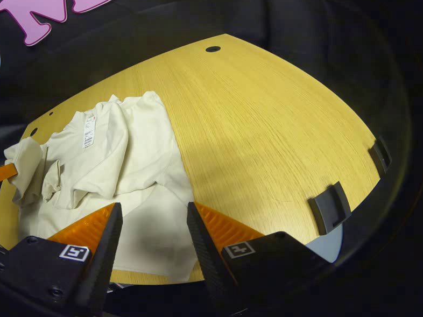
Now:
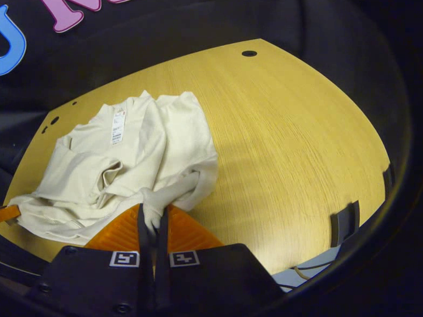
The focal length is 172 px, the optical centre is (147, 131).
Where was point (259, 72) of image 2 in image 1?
[221, 66]
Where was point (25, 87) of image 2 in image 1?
[3, 101]
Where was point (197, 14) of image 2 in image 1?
[159, 16]
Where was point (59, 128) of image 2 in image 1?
[37, 139]
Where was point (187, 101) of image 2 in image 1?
[149, 101]
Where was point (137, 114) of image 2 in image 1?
[105, 117]
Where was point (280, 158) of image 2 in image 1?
[242, 145]
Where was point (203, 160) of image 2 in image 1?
[165, 154]
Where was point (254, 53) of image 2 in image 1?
[218, 48]
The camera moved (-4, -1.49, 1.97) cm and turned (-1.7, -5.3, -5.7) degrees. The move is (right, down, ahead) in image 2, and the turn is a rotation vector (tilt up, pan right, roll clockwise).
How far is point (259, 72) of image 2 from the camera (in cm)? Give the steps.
Match in image 1: (221, 66)
Lens distortion: too large to triangulate
Estimated depth ≈ 37.1 cm
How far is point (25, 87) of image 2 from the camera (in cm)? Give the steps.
Match in image 1: (3, 101)
Lens distortion: too large to triangulate
Estimated depth ≈ 64.3 cm
